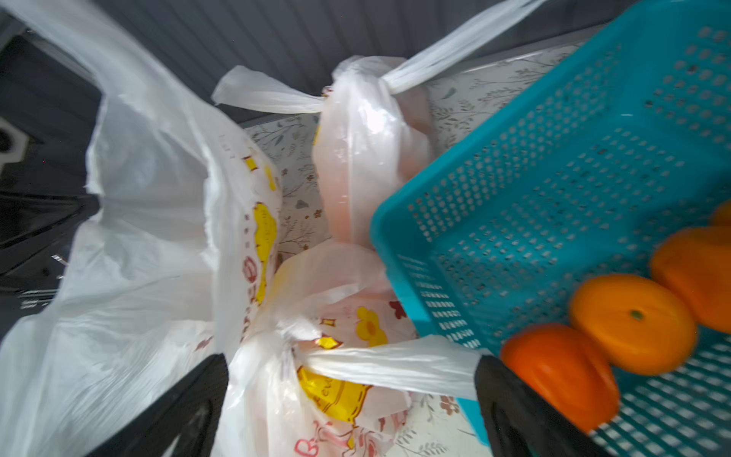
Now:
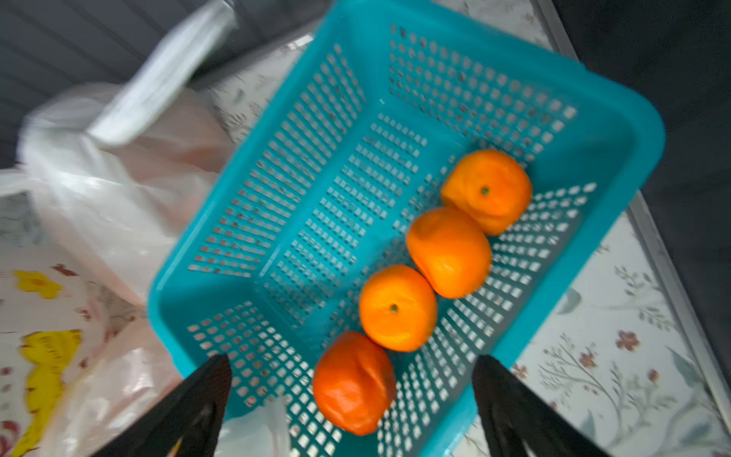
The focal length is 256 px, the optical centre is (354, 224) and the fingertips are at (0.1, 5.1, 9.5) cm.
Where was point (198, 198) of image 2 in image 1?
[420, 156]
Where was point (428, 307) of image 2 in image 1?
[689, 331]
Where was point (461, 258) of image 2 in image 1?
out of view
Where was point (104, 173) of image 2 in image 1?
[389, 108]
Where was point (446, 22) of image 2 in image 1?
out of view
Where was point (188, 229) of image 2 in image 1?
[421, 173]
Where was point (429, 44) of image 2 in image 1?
out of view
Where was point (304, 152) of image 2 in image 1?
[518, 150]
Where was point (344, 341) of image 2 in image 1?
[556, 327]
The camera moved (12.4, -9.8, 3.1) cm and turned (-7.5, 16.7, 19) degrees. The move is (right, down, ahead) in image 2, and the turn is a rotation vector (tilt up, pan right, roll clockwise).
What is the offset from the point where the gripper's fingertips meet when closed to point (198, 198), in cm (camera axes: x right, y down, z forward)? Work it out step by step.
In image 1: (420, 156)
Lens distortion: small
With the camera's turn undone = (420, 156) rotated by (7.5, -16.7, -19) degrees = (315, 114)
Shift in x = 315 - 198 = 117 px
Pixels from centre = 315 - 354 = -39 px
Depth = (focal length × move right - pixels from centre × move ahead) / shift = (256 × 12.4 - (-39) × 3.1) / 117 = (3174.4 - (-120.9)) / 117 = 3295.3 / 117 = 28.2 cm
Right of the camera ≈ -17.2 cm
Down from the camera ≈ -2.6 cm
From the fingertips = (right, down, depth) - fingertips = (-17.2, -2.6, 28.2) - (0.1, 5.1, 9.5) = (-17.3, -7.7, 18.7) cm
Would the fingertips close on that exact spot? no
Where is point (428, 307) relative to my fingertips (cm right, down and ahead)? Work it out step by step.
In image 1: (689, 331)
Lens distortion: small
With the camera's turn undone = (689, 331) rotated by (7.5, -16.7, -19) degrees = (543, 200)
Shift in x = 543 - 428 = 115 px
Pixels from centre = 543 - 354 = 189 px
Depth = (focal length × move right - pixels from centre × move ahead) / shift = (256 × 12.4 - 189 × 3.1) / 115 = (3174.4 - 585.9) / 115 = 2588.5 / 115 = 22.5 cm
Right of the camera ≈ 6.5 cm
Down from the camera ≈ 6.8 cm
From the fingertips = (right, down, depth) - fingertips = (6.5, 6.8, 22.5) - (0.1, 5.1, 9.5) = (6.4, 1.7, 13.0) cm
Would the fingertips close on that exact spot? no
